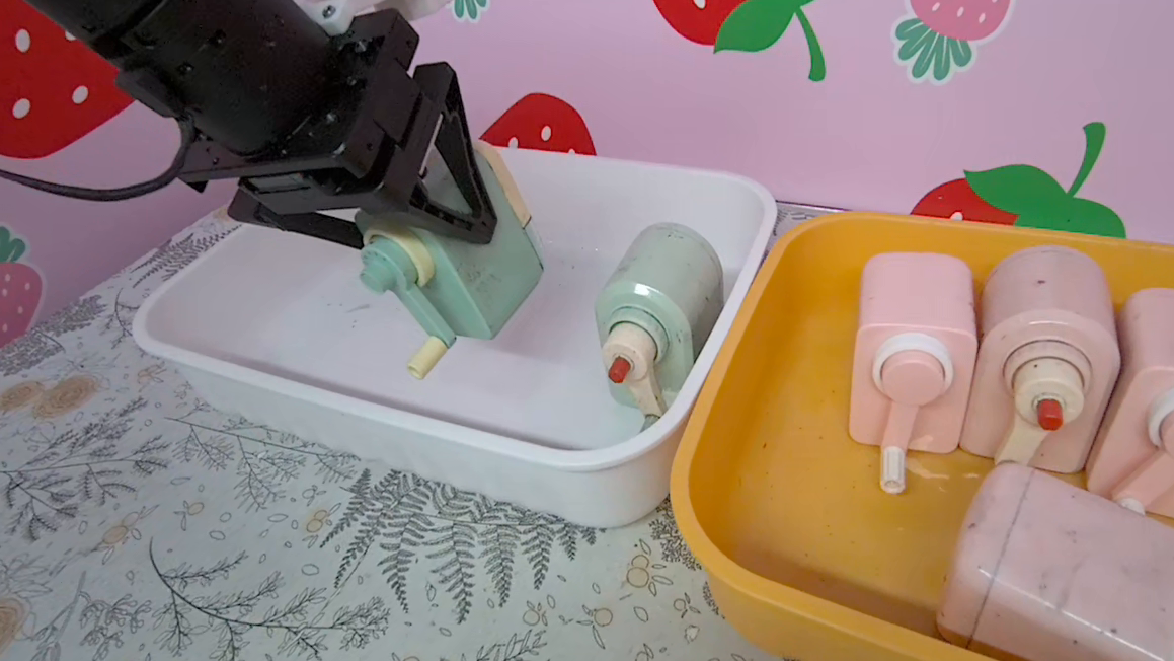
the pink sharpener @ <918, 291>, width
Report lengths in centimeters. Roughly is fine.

Approx. 5 cm

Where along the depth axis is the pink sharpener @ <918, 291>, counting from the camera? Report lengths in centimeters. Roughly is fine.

Approx. 33 cm

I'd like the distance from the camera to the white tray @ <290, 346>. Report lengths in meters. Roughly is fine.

Approx. 0.49 m

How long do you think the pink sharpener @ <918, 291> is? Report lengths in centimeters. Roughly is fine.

Approx. 11 cm

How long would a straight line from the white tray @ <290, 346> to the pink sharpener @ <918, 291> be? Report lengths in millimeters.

Approx. 421 mm

